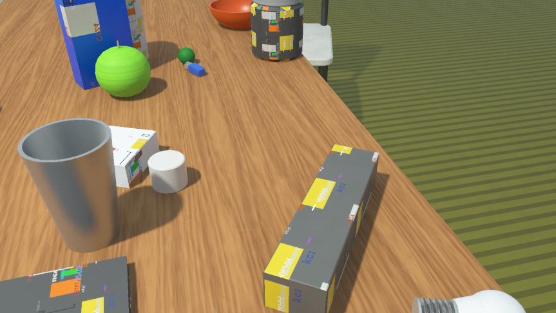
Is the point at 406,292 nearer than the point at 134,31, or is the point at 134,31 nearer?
the point at 406,292

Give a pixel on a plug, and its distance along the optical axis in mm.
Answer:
(195,69), 723 mm

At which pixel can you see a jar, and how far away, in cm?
(277, 25), 74.3 cm

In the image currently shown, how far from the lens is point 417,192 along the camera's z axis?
1.555 feet

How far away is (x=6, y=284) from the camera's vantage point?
1.166 ft

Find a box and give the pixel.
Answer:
(321, 235)

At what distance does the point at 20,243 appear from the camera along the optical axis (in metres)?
0.410

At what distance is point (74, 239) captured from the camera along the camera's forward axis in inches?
15.32

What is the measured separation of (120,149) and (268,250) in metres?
0.203

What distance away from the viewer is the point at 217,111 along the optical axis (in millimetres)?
626

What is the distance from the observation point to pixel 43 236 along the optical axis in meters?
0.417

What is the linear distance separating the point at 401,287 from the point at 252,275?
12.0 centimetres

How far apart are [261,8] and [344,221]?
0.470 meters

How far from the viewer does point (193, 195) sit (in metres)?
0.469

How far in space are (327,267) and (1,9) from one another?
1073 millimetres

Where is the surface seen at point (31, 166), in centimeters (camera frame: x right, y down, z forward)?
(-18.4, 0.7, 34.3)

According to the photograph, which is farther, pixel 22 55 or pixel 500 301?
pixel 22 55

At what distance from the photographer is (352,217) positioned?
0.382 metres

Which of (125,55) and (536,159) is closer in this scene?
(125,55)

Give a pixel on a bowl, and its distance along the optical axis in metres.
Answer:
(232, 6), 0.987 metres

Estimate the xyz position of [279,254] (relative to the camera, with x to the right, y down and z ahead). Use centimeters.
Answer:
(0.1, 7.4, 34.6)
